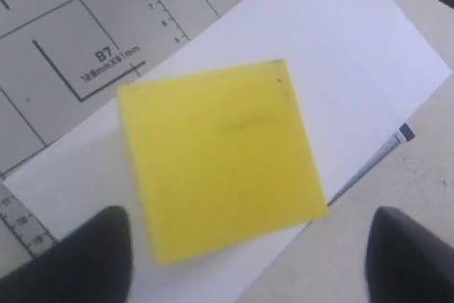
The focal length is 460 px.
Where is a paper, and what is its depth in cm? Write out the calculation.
Position in the image: (226, 171)
Endpoints: (136, 178), (304, 129)
Span in pixels = √((304 − 136)² + (178 − 129)²) = 175 px
Physical span ≈ 6.1 cm
Distance from the camera = focal length × physical span ÷ span in pixels = 460 × 6.1 ÷ 175 = 16.0 cm
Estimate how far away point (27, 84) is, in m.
0.202
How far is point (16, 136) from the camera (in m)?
0.196
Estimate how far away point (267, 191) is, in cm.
15.7
